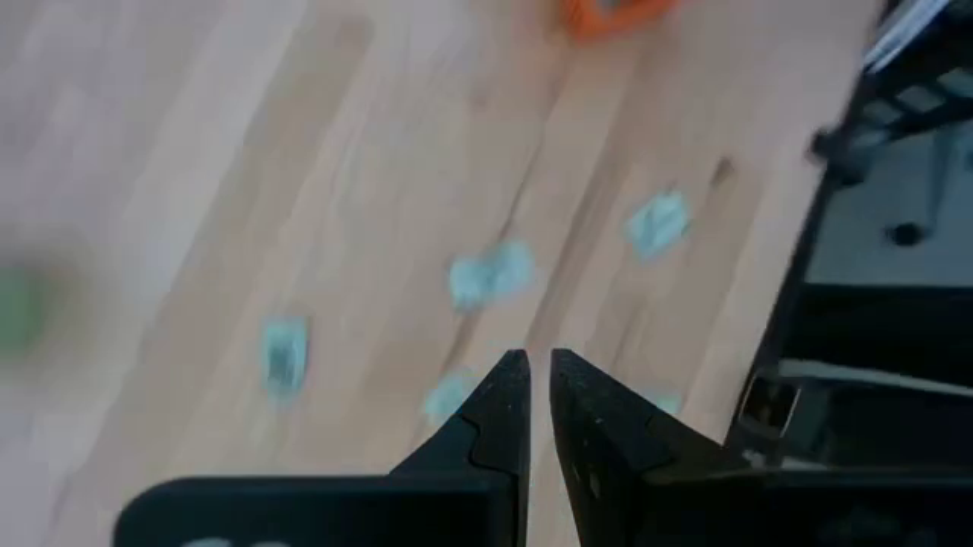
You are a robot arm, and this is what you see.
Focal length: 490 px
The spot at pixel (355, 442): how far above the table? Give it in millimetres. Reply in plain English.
Its height is 0 millimeters.
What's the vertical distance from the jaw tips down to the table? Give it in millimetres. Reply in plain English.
The tips are 249 millimeters up.
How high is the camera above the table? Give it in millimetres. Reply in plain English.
It's 355 millimeters up.
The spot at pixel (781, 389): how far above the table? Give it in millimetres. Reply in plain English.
Its height is 36 millimeters.
